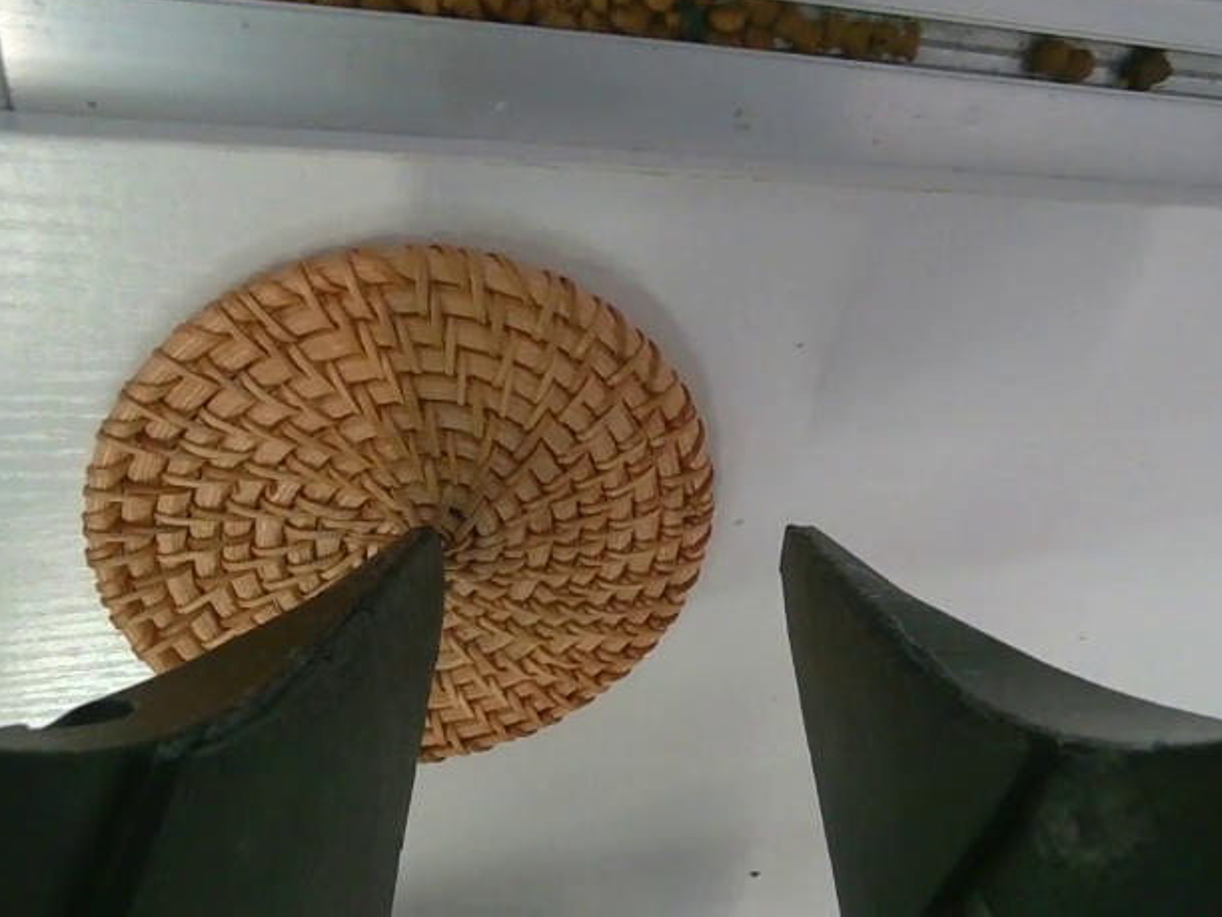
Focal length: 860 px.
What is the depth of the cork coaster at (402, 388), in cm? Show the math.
True size ≈ 10.5 cm
Edges: (123, 392), (690, 584)
Apparent size = sqrt((690 - 123)^2 + (584 - 392)^2) = 599 px
Distance = focal length * true size / apparent size = 860 * 10.5 / 599 = 15.1 cm
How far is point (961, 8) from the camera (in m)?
0.149
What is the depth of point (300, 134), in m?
0.124
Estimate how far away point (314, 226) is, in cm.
12.6
